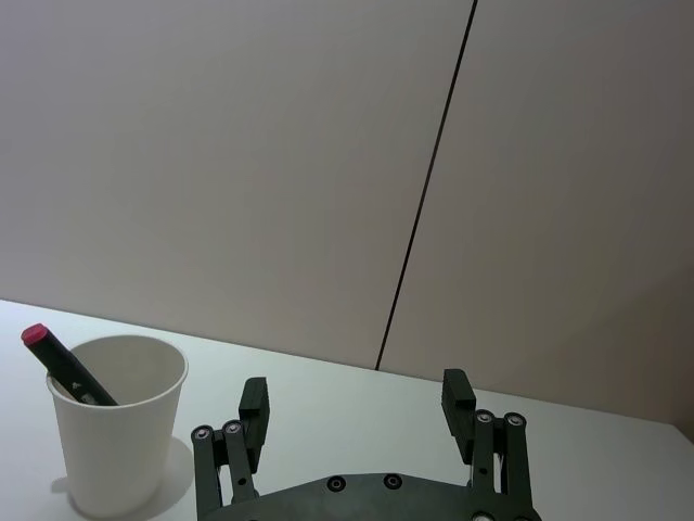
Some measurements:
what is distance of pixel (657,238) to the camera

489 millimetres

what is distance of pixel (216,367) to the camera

506 millimetres

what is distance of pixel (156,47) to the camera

441 millimetres

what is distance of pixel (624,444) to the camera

521 millimetres

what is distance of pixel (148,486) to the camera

316 millimetres

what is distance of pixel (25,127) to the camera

470 millimetres

